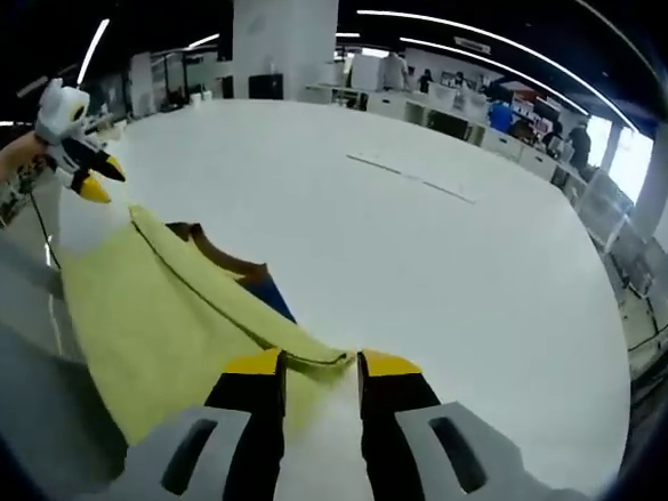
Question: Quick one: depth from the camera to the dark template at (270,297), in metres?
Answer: The dark template at (270,297) sits about 0.219 m away.

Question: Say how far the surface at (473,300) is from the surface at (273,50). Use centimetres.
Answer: Straight line: 313.7 cm.

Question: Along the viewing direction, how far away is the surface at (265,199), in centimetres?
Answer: 35.1 cm or so.

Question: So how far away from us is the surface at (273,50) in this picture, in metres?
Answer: It's about 2.059 m away.

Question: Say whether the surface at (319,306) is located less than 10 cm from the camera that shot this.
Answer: no

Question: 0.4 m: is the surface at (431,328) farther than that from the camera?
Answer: no

